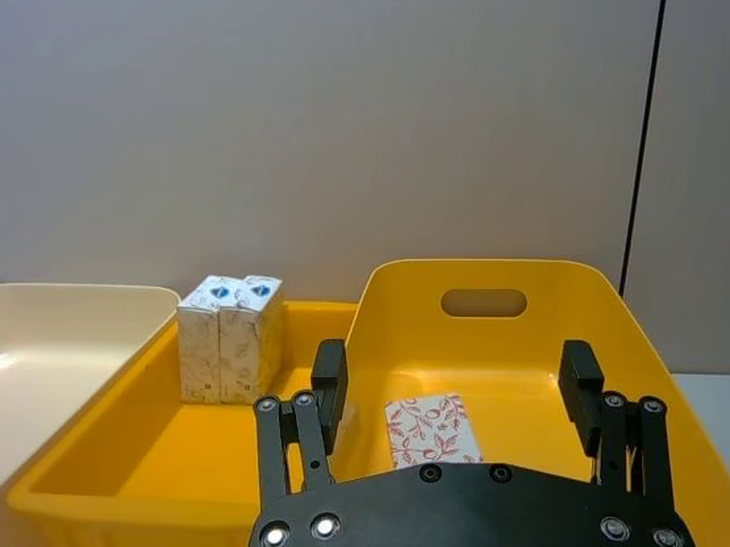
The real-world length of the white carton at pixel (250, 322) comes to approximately 111 millimeters.
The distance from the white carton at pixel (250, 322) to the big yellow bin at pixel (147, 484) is 138 millimeters.
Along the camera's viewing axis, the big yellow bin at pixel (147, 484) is 380 millimeters out.
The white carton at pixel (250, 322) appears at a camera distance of 425 millimeters.
